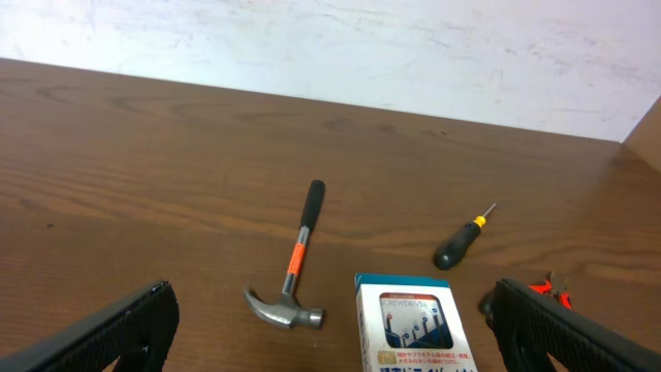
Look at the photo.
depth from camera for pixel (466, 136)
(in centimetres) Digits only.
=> 55.5
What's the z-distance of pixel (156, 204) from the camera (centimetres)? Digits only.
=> 34.3
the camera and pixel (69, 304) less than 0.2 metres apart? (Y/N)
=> N
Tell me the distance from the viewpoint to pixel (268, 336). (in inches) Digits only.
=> 9.8
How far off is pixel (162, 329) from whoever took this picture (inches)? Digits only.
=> 3.5
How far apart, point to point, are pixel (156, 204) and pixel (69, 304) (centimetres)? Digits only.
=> 11.9
